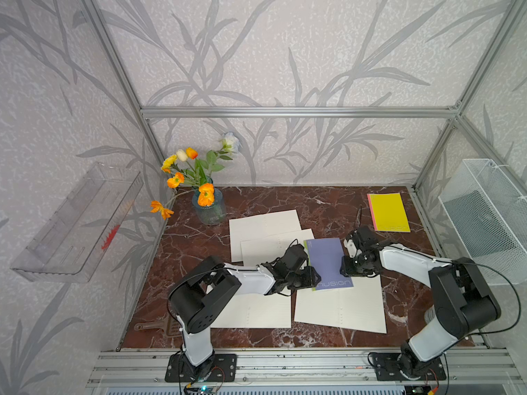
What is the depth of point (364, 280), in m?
0.924
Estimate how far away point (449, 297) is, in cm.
46.8
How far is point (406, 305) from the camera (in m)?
0.876
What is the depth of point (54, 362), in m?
0.631
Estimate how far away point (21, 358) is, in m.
0.555
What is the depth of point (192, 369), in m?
0.627
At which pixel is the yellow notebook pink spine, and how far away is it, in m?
(389, 213), 1.119 m
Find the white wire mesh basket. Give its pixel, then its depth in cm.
(516, 250), 60.7 cm
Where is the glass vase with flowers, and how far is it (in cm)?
(189, 172), 95.9 cm
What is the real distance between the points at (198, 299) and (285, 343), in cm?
43.3
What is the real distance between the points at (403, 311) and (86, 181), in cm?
106.2
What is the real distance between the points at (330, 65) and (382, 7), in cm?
20.5
